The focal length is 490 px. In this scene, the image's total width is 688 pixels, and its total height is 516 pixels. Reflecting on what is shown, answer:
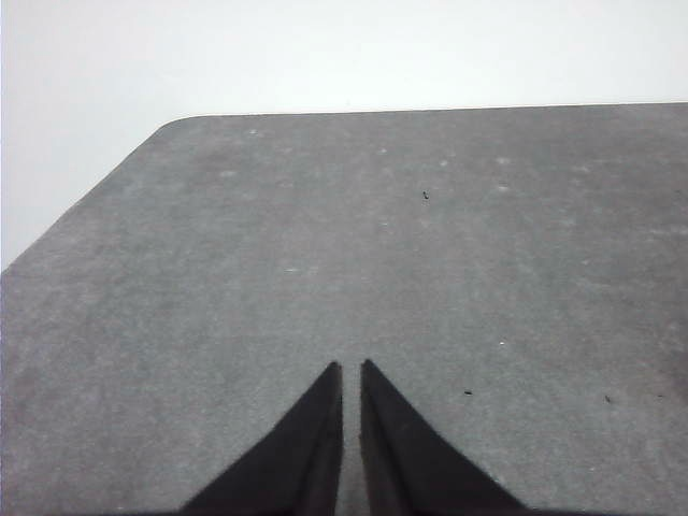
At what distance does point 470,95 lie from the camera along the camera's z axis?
0.699 metres

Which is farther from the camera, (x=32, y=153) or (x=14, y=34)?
(x=32, y=153)

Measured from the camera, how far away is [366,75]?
0.686 meters

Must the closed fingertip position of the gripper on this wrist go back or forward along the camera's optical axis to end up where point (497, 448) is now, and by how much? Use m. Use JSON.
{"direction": "forward", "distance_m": 0.115}

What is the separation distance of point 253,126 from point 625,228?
0.483 meters

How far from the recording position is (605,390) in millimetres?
265

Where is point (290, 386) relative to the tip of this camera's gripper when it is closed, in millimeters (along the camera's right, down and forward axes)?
(-36, 43, 153)

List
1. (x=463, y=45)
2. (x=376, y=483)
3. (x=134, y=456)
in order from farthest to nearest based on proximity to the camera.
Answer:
1. (x=463, y=45)
2. (x=134, y=456)
3. (x=376, y=483)

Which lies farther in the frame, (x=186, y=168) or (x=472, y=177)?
(x=186, y=168)

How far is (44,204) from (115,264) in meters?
0.490

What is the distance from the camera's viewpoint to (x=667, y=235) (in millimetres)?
395

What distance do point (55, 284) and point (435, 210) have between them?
0.318m

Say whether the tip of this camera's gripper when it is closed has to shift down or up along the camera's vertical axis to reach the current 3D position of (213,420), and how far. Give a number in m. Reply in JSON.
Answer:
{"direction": "down", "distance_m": 0.056}

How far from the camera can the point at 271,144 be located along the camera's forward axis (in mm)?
618

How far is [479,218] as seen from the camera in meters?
0.432

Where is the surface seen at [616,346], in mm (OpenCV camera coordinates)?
(158, 53, 293)

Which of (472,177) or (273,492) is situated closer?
(273,492)

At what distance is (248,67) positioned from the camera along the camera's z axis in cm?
68.0

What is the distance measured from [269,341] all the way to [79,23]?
0.587 meters

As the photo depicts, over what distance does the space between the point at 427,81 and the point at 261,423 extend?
1.868 feet

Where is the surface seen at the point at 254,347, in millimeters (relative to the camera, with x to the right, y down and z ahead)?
(-61, 56, 304)

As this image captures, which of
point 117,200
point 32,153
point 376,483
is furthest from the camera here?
point 32,153

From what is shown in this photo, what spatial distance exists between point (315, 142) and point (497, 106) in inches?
11.08

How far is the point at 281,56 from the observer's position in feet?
2.206

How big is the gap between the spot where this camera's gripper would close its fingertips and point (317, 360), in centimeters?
17.4

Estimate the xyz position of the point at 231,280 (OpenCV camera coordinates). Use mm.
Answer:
(-91, 16, 367)

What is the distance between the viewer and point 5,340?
1.047 ft
